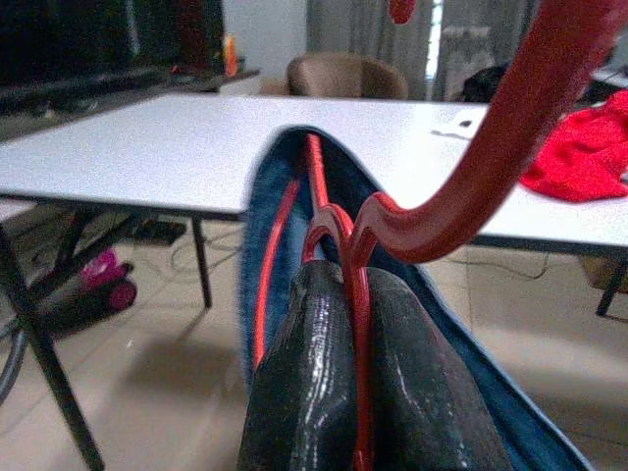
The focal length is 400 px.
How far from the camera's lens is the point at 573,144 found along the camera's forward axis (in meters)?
0.534

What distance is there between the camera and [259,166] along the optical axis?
18.3 centimetres

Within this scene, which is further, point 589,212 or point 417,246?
point 589,212

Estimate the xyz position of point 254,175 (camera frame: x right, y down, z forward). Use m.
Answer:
(-0.030, -0.028, 0.182)

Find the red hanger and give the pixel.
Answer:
(359, 293)

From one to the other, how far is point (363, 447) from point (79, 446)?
96.5 centimetres

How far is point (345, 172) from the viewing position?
175 mm

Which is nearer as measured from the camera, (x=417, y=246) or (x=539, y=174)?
(x=417, y=246)

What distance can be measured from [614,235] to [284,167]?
367 mm

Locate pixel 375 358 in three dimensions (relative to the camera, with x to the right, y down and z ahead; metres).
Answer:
(0.009, 0.020, 0.064)

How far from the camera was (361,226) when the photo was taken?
0.073 metres

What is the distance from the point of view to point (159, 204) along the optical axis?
0.438 metres

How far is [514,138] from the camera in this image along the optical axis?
54mm

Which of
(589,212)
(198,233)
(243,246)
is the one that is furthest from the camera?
(198,233)

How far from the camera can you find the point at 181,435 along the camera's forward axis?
2.966ft

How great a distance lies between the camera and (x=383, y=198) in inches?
2.74

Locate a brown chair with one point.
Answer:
[343, 74]

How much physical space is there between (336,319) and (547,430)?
0.096 meters

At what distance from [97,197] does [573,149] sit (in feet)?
1.998
